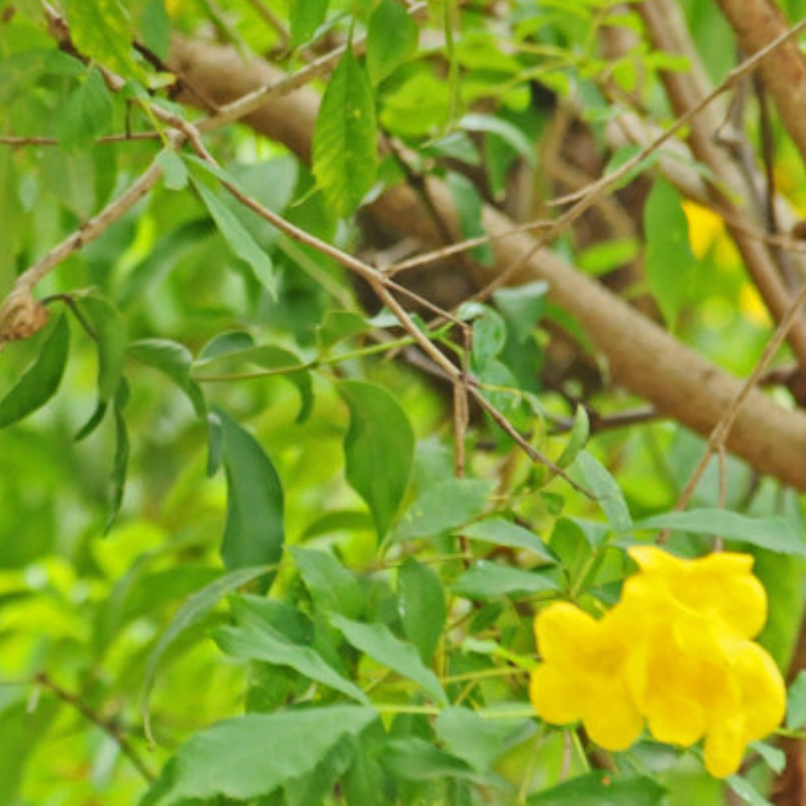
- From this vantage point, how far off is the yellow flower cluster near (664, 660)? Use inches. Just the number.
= 39.5
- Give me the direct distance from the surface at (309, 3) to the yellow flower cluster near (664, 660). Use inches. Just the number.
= 13.0
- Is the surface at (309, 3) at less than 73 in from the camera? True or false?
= true
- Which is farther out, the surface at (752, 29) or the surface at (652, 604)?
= surface at (752, 29)
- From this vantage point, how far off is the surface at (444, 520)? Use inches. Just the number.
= 45.0
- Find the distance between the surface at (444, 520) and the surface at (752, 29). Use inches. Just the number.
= 18.2
